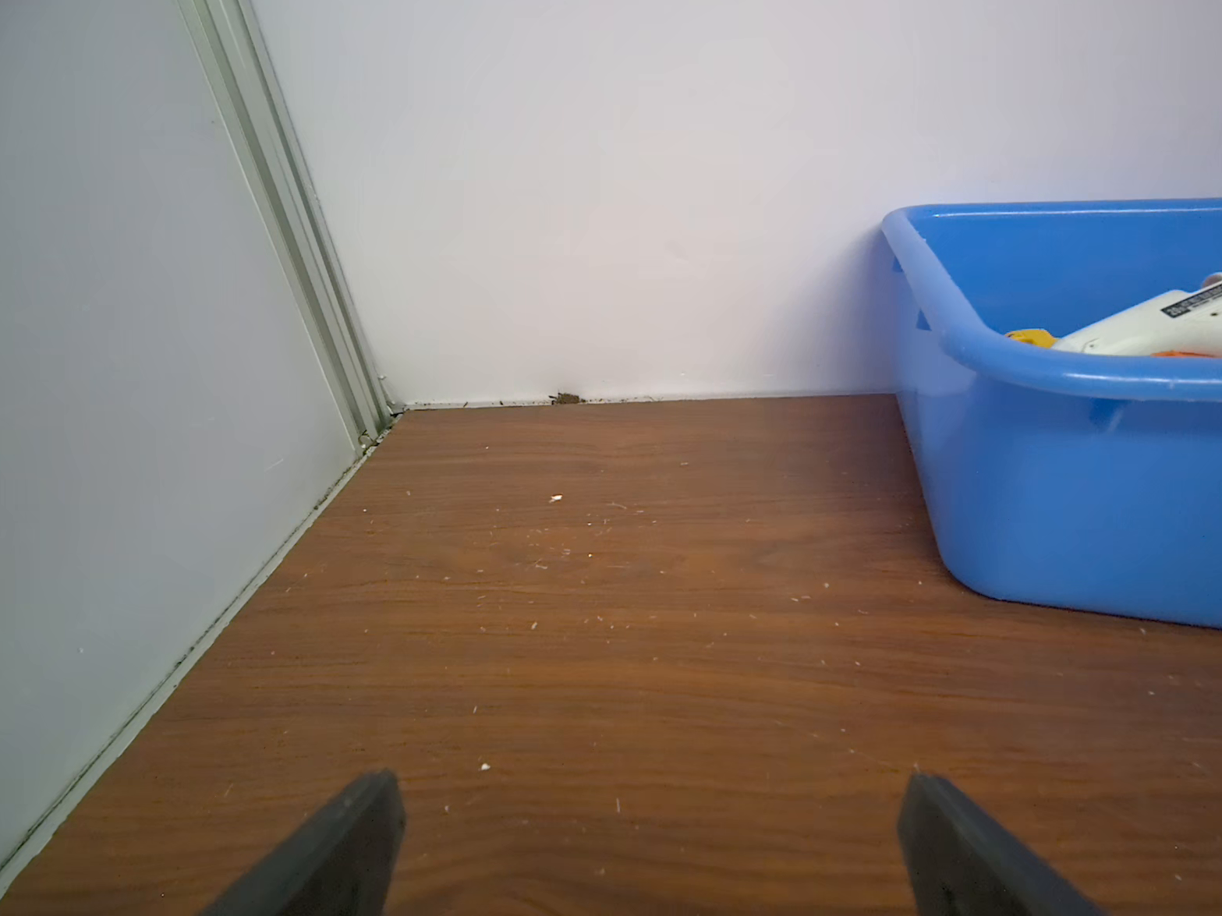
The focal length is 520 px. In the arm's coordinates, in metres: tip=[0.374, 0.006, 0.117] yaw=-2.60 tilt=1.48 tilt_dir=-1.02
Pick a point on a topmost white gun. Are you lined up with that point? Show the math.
Topmost white gun: pixel (1187, 322)
Going straight down, the gripper lands: below the image
Offset right in the image: about 0.267 m
Offset up in the image: about 0.203 m
Image right, in the arm's axes = (cos(yaw), sin(yaw)) = (cos(-2.60), sin(-2.60)) = (-0.857, -0.516)
Image up, in the arm's axes = (-sin(yaw), cos(yaw)) = (0.516, -0.857)
Move = offset right * image right + offset up * image up = 0.267 * (-0.857, -0.516) + 0.203 * (0.516, -0.857) = (-0.124, -0.312) m
Target = tip + move = (0.374, 0.006) + (-0.124, -0.312) = (0.250, -0.306) m
Distance to move = sqrt((-0.124)^2 + (-0.312)^2) = 0.336 m
Lined up (within 0.02 m)? 0.336 >= 0.02, so no
